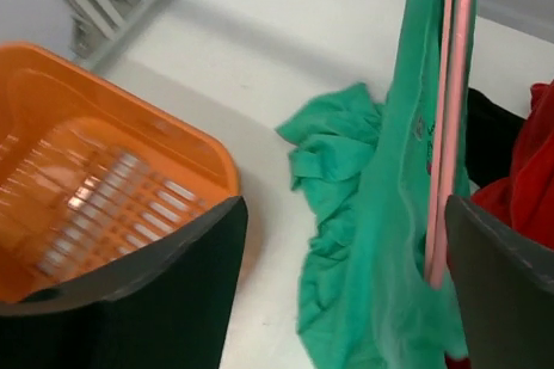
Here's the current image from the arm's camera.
Sweeping sideways from the photo's centre, which direction gets you to the edge without ever passing the red cloth at (x=546, y=196), left or right?
left
Which side edge of the image, left or right, would the red cloth at (x=546, y=196) reach first if pushed sideways along the shortest route out?
right
